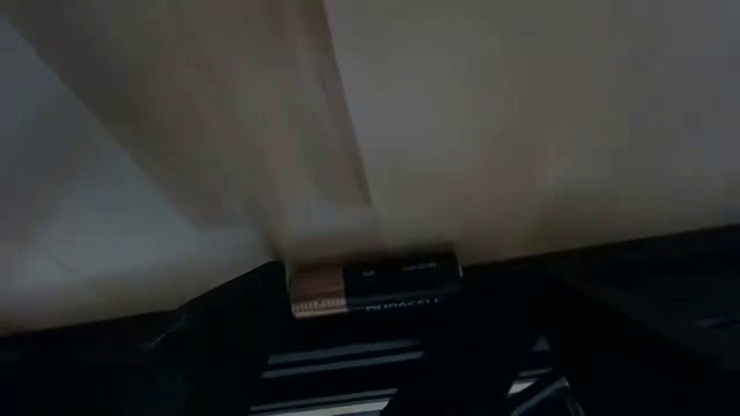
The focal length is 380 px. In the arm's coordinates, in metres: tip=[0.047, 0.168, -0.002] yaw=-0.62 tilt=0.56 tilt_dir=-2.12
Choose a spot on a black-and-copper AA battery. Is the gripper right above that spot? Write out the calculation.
Black-and-copper AA battery: at (409, 282)
Spot straight below the gripper: (408, 274)
Gap right in the image ~ -0.001 m
Gap up in the image ~ 0.004 m
Image right, in the arm's axes = (cos(yaw), sin(yaw)) = (cos(-0.62), sin(-0.62)) = (0.814, -0.581)
Image up, in the arm's axes = (-sin(yaw), cos(yaw)) = (0.581, 0.814)
Move = gap right * image right + gap up * image up = -0.001 * (0.814, -0.581) + 0.004 * (0.581, 0.814) = (0.002, 0.004) m
Target = tip + move = (0.047, 0.168) + (0.002, 0.004) = (0.049, 0.172) m
Distance to move = sqrt(0.002**2 + 0.004**2) = 0.004 m
Lined up (within 0.02 m)? 0.004 < 0.02, so yes
